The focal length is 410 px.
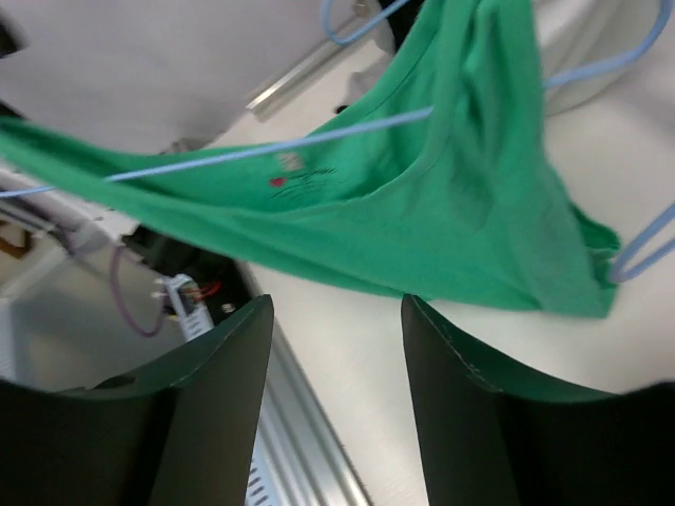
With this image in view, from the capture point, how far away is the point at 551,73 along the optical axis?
16.26 inches

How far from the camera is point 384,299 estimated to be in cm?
50.5

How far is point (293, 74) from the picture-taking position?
687mm

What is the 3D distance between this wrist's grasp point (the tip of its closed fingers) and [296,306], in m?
0.405

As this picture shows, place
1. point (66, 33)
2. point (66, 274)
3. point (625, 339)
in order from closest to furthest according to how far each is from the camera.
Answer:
point (625, 339) → point (66, 33) → point (66, 274)

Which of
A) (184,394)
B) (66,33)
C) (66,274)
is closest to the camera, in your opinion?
(184,394)

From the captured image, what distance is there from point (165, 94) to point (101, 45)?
117mm

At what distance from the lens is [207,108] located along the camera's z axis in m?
0.756

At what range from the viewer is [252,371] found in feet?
0.377

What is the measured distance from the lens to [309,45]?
0.699 metres

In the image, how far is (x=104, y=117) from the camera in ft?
2.245

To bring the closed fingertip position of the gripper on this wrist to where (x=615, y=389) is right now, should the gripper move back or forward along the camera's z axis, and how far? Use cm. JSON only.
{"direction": "forward", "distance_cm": 23.7}

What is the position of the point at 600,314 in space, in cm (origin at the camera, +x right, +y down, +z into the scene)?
(25.5, 5.5, 39.7)

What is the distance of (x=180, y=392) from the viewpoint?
67mm

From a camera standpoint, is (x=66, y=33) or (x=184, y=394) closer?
(x=184, y=394)

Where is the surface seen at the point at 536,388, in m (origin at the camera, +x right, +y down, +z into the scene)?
(0.033, 0.022, 0.068)

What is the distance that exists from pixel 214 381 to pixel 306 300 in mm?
465

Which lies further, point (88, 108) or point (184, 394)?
point (88, 108)

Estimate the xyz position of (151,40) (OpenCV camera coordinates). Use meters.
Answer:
(-0.288, -0.335, 0.626)

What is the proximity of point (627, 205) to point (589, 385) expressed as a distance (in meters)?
0.202

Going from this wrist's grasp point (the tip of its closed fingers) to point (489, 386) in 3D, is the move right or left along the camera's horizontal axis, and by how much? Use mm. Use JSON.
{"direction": "right", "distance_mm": 27}

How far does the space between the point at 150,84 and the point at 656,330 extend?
77.0cm

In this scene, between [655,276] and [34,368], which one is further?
[34,368]

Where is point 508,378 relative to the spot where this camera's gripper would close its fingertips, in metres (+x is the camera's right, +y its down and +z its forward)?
(0.033, 0.005, -0.074)

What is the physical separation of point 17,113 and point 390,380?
66.7 cm

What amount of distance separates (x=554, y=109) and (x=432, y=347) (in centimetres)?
51.7

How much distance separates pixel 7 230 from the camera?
0.875m
